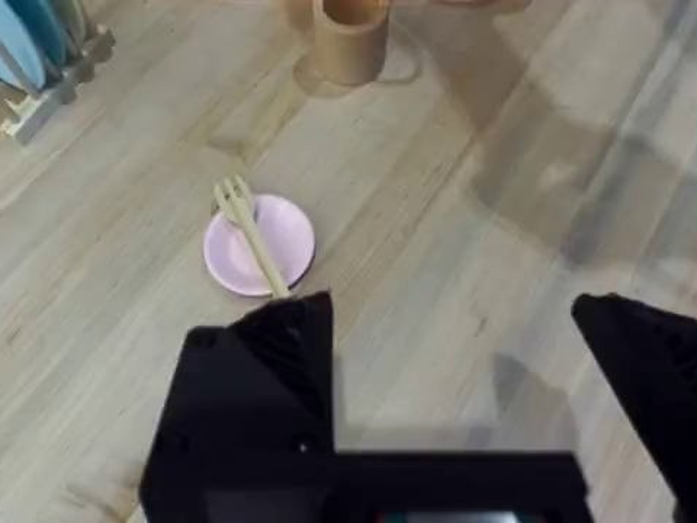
> Distance from camera to the spot at [137, 212]: does it exceed 520 mm? Yes or no?
no
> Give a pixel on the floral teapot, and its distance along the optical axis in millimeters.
I don't see the floral teapot anywhere in the frame.
> Point to the pink plate.
[285, 249]
